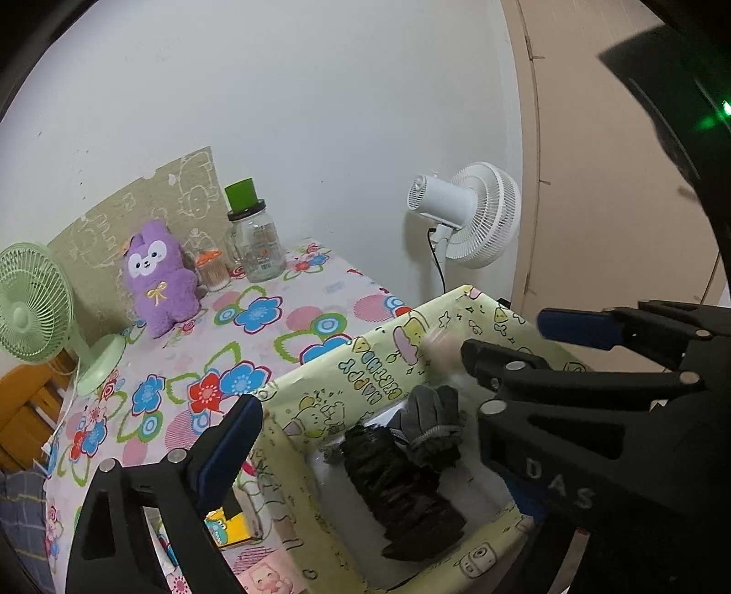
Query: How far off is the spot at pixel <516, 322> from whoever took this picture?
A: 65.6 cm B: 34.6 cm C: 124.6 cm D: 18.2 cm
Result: D
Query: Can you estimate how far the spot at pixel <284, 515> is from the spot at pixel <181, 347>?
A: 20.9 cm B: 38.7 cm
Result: B
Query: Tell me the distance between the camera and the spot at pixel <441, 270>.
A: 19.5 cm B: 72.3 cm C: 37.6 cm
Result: B
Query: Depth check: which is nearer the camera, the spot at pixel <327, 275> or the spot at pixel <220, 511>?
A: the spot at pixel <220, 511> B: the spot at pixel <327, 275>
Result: A
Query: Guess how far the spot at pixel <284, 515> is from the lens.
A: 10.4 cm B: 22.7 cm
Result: A
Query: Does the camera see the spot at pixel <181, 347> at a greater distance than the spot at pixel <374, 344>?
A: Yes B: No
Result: A
